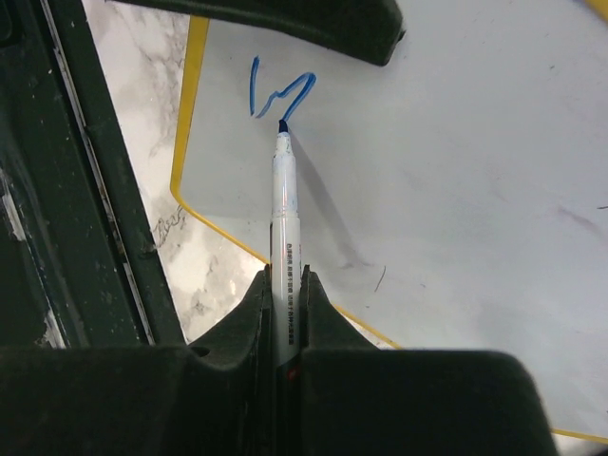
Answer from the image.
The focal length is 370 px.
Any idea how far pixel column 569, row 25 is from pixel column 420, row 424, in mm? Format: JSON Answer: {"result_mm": 79}
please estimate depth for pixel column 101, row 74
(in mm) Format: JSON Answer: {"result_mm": 263}
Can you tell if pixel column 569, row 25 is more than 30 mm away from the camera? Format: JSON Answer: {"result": true}
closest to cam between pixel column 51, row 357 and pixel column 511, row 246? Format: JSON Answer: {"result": "pixel column 51, row 357"}
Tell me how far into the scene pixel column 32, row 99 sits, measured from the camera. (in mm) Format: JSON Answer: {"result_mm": 266}
